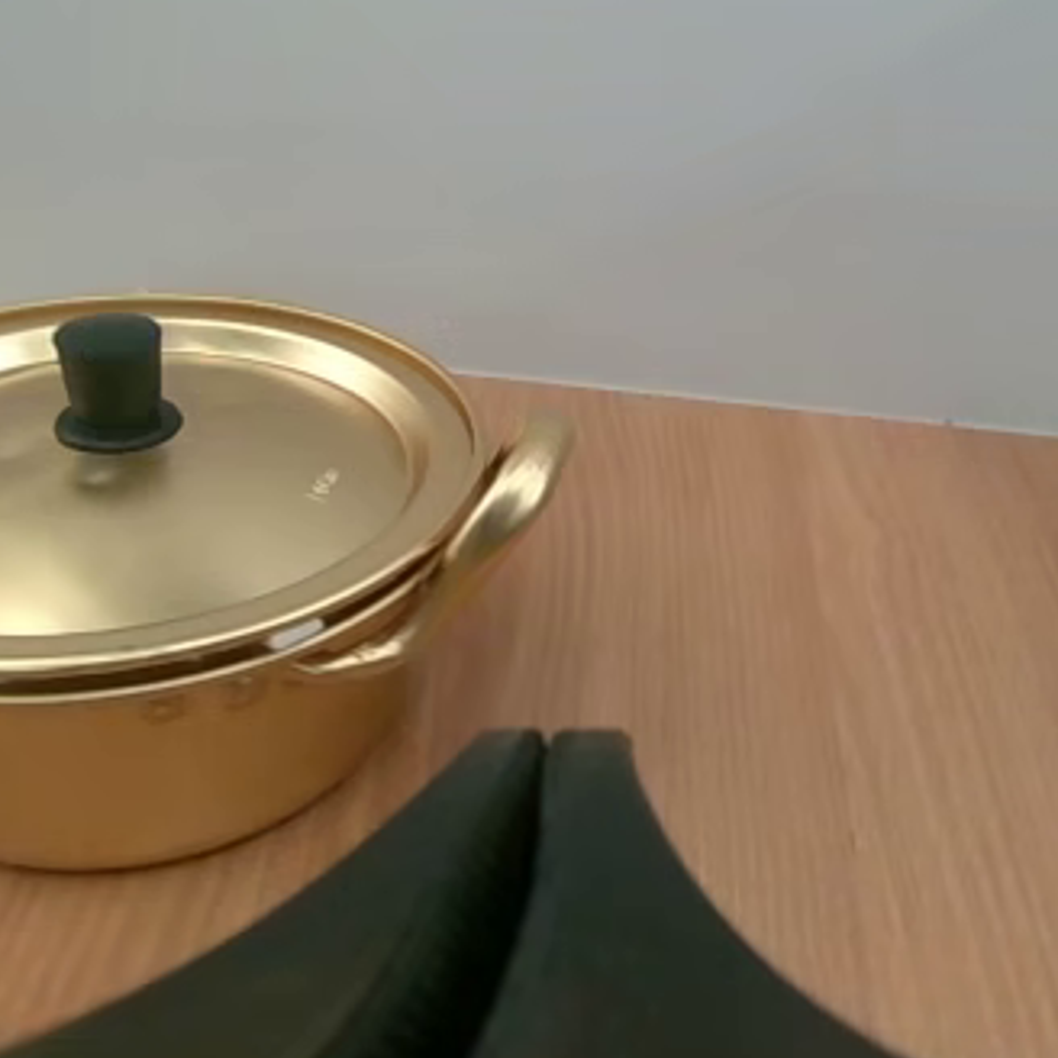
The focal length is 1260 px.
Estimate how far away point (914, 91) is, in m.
0.44
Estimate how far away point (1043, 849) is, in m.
0.31
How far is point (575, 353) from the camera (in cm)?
49.2
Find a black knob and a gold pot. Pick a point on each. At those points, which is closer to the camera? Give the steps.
Black knob: at (111, 382), depth ≈ 27.7 cm
Gold pot: at (85, 569), depth ≈ 24.5 cm
Comparison: 24.5 < 27.7
Closer: gold pot
